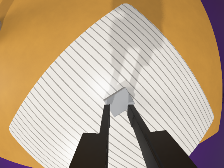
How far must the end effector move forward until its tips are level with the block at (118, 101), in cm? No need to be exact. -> 2
